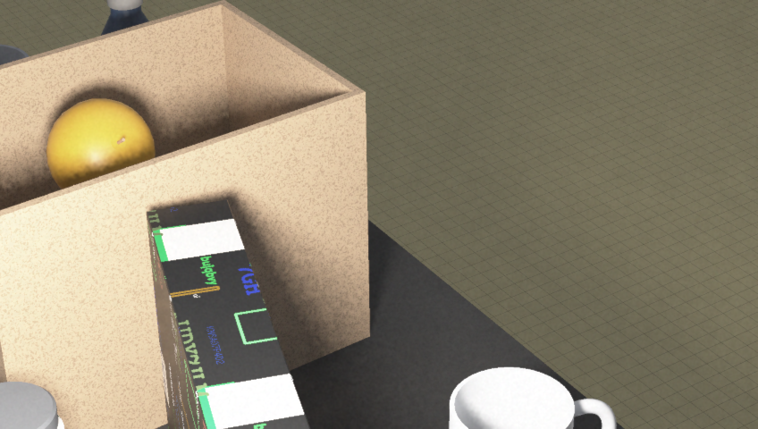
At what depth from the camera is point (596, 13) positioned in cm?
343.7

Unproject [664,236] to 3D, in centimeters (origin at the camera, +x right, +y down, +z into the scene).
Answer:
(47.1, 3.6, 270.7)

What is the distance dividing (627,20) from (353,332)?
7.331ft

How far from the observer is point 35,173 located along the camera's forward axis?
4.236 ft

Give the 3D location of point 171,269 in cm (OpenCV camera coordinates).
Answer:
(-13.1, 3.5, 103.8)

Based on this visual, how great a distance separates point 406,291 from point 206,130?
0.214 m

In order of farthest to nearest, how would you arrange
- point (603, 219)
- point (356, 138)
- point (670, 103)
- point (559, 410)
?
point (670, 103), point (603, 219), point (356, 138), point (559, 410)

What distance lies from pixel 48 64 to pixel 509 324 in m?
1.356

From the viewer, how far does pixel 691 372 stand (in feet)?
7.864

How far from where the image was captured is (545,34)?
11.013 feet

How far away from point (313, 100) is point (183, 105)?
0.147 metres

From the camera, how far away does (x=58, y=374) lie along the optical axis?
44.88 inches

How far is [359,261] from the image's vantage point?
1268 millimetres

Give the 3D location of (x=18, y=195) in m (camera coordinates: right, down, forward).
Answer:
(-0.283, -0.015, 1.290)

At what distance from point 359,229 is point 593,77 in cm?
200.7

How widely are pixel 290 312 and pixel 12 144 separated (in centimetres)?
25.1

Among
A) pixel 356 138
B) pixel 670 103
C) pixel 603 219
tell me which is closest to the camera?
pixel 356 138

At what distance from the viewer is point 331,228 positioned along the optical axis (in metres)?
1.234

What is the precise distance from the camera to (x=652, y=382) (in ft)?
7.797

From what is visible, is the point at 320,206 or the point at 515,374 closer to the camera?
the point at 515,374

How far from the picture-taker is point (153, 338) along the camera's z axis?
46.35 inches

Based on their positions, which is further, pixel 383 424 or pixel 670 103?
pixel 670 103

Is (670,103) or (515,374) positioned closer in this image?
(515,374)
